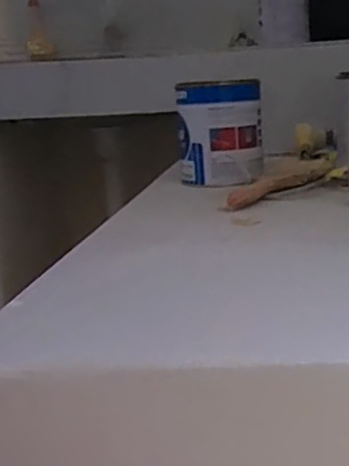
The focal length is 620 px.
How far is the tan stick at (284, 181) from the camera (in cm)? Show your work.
Edge pixels: (222, 206), (333, 163)
Real size ≈ 13.2 cm
Apparent size = √((333 − 222)² + (206 − 163)²) = 119 px
Distance from the camera = focal length × real size ÷ apparent size = 620 × 13.2 ÷ 119 = 68.8 cm
